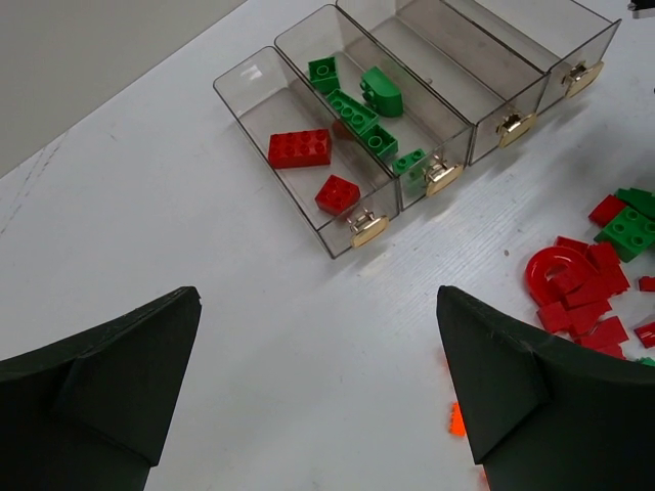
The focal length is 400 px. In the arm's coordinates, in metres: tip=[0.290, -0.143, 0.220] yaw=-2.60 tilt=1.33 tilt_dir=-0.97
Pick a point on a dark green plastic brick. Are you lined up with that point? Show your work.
Dark green plastic brick: at (323, 77)
Spot straight below the gripper: (378, 373)
Error right in the picture ≈ -0.039 m
Error up in the picture ≈ 0.313 m
Picture right, in the arm's axes = (cos(yaw), sin(yaw)) = (cos(-2.60), sin(-2.60)) = (-0.857, -0.516)
Picture up, in the arm's axes = (-sin(yaw), cos(yaw)) = (0.516, -0.857)
Move = error right * picture right + error up * picture up = -0.039 * (-0.857, -0.516) + 0.313 * (0.516, -0.857) = (0.195, -0.248) m
Goal = tip + move = (0.290, -0.143) + (0.195, -0.248) = (0.485, -0.391) m
Distance to move = sqrt(0.195^2 + (-0.248)^2) = 0.315 m
Lined up (within 0.02 m)? 0.315 >= 0.02, so no
